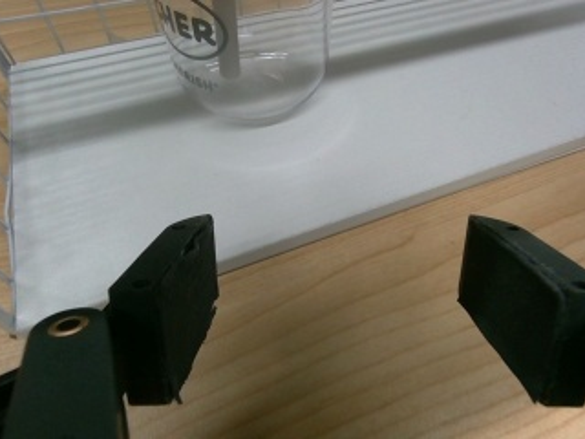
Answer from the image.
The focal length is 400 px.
Operator: Estimate how far from the lens the spot at pixel (81, 119) is. (in mm)
Robot: 186 millimetres.
Operator: Check: the spot at pixel (445, 348) nearer than 300 millimetres to camera? Answer yes or no.
Robot: Yes.
Operator: Tell me how far into the scene the spot at pixel (88, 273) sits, measured from the camera. (in mm)
Robot: 145 millimetres.
